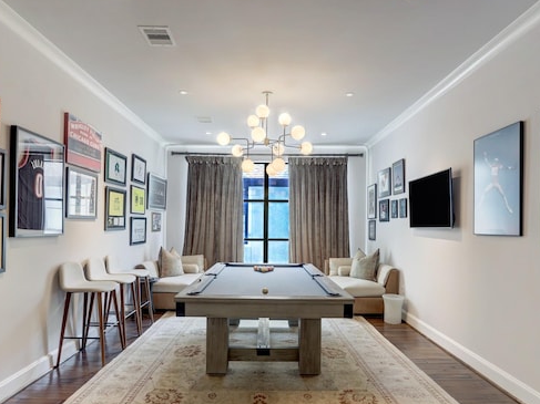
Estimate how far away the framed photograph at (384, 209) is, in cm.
594.3
